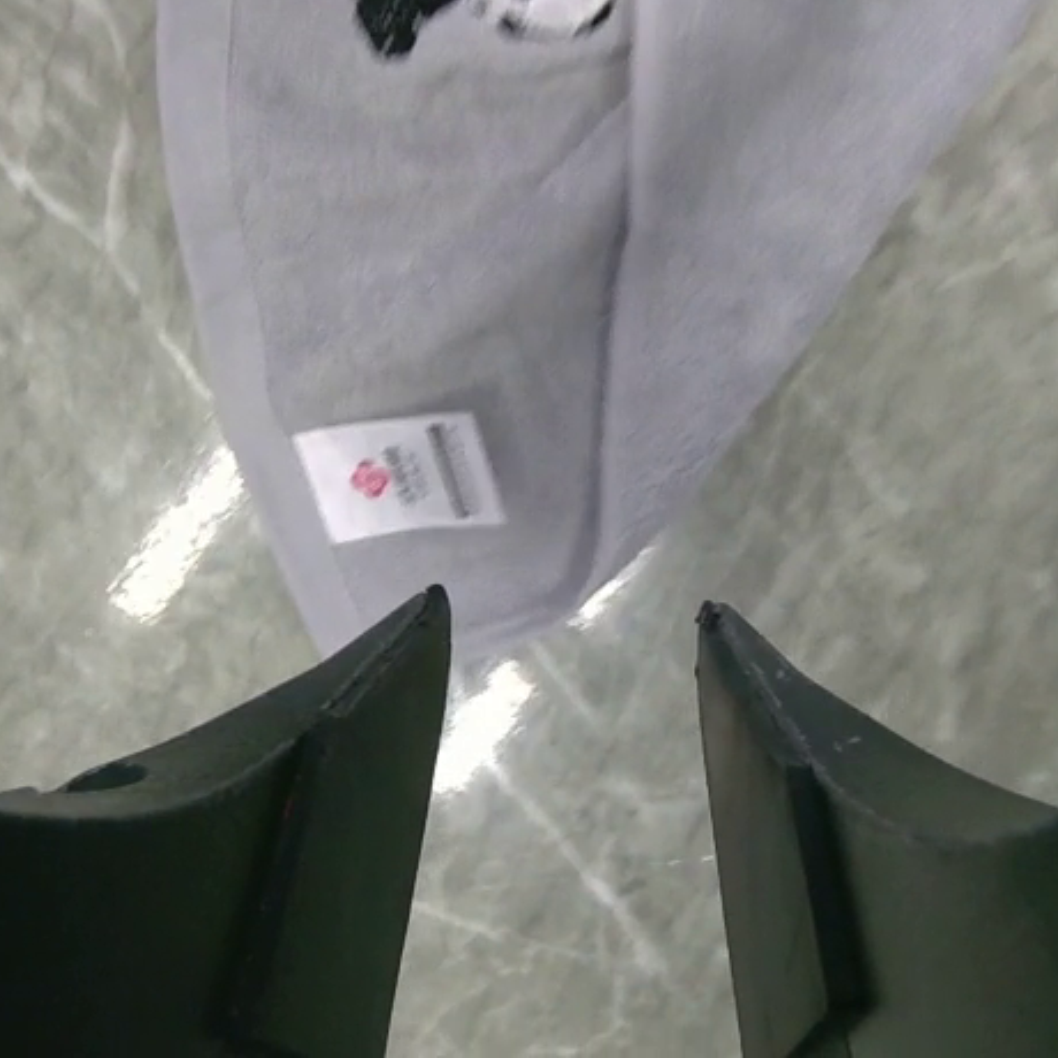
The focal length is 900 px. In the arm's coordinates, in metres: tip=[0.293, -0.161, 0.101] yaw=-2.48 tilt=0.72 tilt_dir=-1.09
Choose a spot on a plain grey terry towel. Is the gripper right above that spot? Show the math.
Plain grey terry towel: at (553, 196)
Spot straight below the gripper: (534, 517)
Gap right in the picture ≈ 0.004 m
Gap up in the picture ≈ 0.082 m
Picture right, in the arm's axes = (cos(yaw), sin(yaw)) = (cos(-2.48), sin(-2.48)) = (-0.789, -0.614)
Picture up, in the arm's axes = (-sin(yaw), cos(yaw)) = (0.614, -0.789)
Move = gap right · picture right + gap up · picture up = 0.004 · (-0.789, -0.614) + 0.082 · (0.614, -0.789) = (0.047, -0.067) m
New position = tip + move = (0.293, -0.161) + (0.047, -0.067) = (0.340, -0.228) m
Distance to move = √(0.047² + (-0.067)²) = 0.082 m
Lined up (within 0.02 m)? 0.082 ≥ 0.02, so no
